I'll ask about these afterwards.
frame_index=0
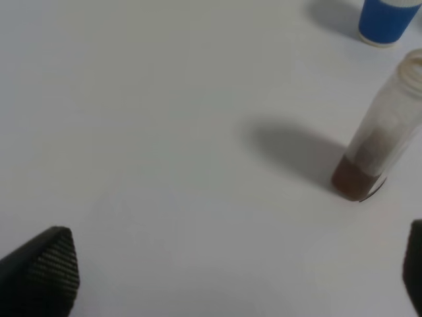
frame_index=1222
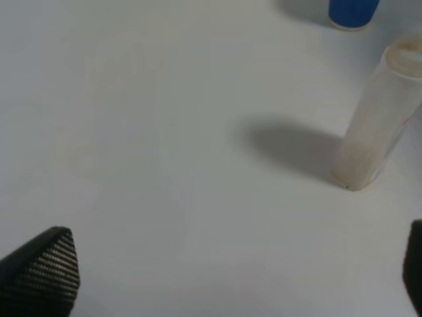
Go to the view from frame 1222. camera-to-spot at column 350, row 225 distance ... 35.6 cm.
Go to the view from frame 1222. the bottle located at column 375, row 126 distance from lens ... 31.7 cm.
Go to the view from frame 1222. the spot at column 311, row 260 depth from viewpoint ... 33.5 cm.
